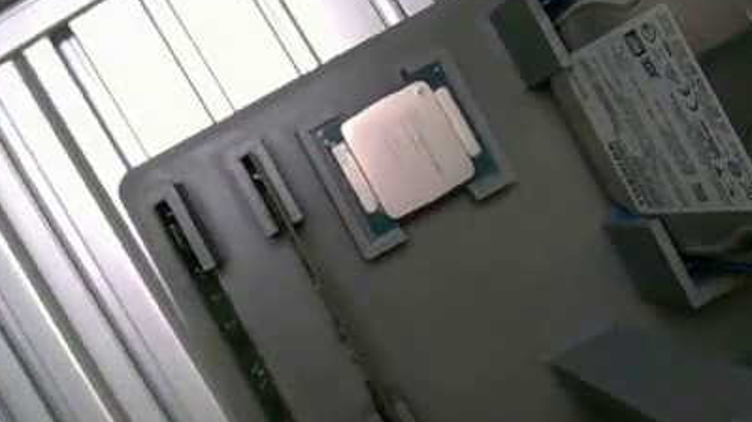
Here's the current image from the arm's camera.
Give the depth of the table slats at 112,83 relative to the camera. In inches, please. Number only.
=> 11.9
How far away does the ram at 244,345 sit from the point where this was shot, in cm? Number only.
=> 27.9
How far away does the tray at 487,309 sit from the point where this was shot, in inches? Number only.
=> 11.4
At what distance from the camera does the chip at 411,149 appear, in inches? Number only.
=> 10.9
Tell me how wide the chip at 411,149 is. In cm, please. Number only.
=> 3.8
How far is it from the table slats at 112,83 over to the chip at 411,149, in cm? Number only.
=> 12.3
